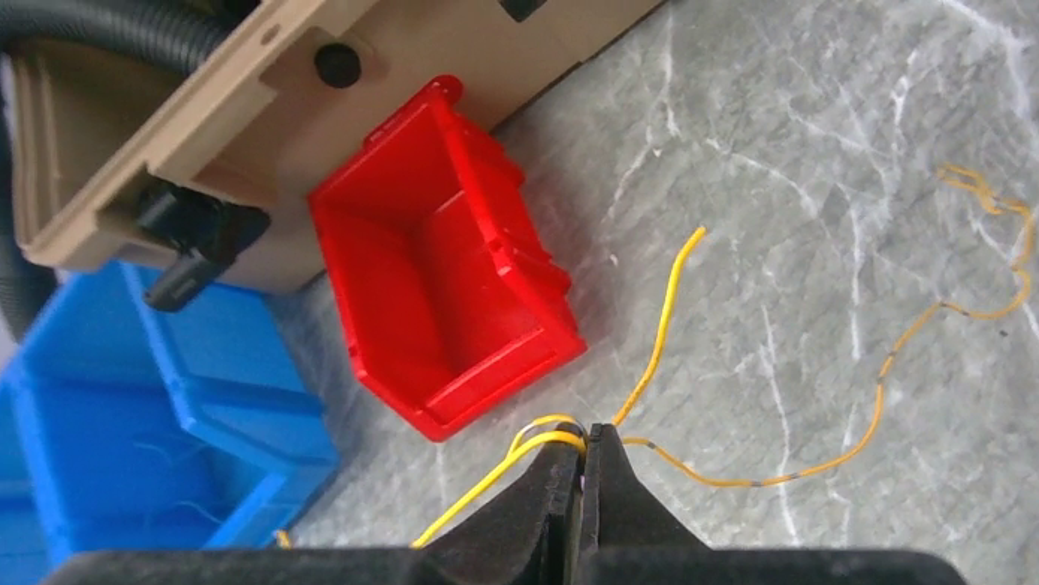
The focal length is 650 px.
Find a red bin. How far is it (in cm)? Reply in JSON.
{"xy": [447, 280], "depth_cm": 46.0}
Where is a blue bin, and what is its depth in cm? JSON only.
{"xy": [148, 440], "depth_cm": 52.5}
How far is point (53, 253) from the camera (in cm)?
37.1
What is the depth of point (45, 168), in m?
0.411
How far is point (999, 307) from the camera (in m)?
0.306
